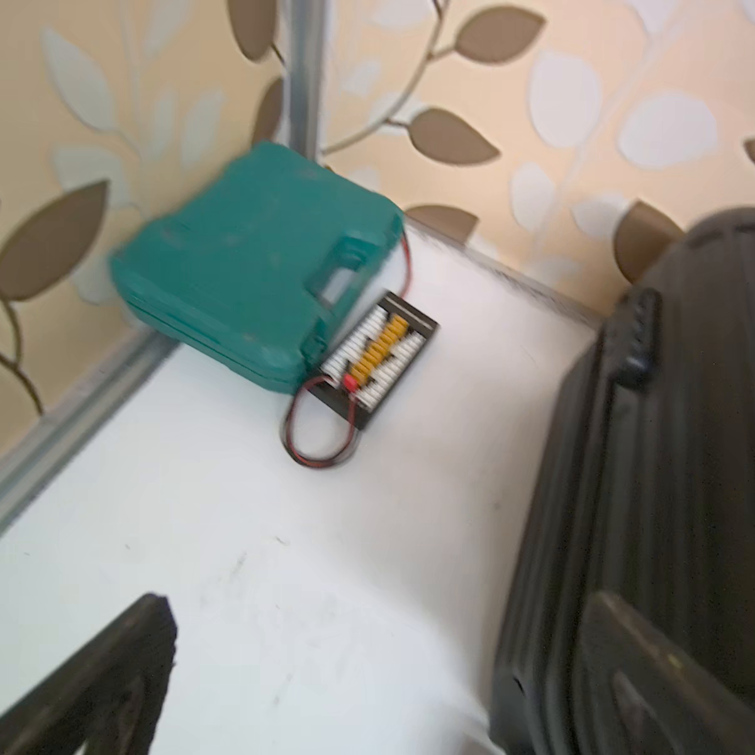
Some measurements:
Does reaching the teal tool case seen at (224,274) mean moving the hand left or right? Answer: left
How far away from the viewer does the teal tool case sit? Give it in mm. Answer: 364
